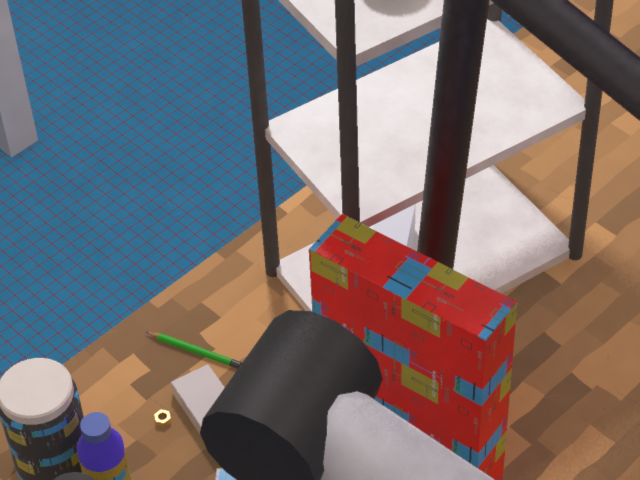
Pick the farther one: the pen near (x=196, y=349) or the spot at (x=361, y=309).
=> pen near (x=196, y=349)
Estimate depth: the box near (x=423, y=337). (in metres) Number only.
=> 1.62
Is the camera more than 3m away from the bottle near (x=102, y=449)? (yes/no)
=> no
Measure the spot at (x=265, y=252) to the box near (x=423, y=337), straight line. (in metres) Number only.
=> 0.41
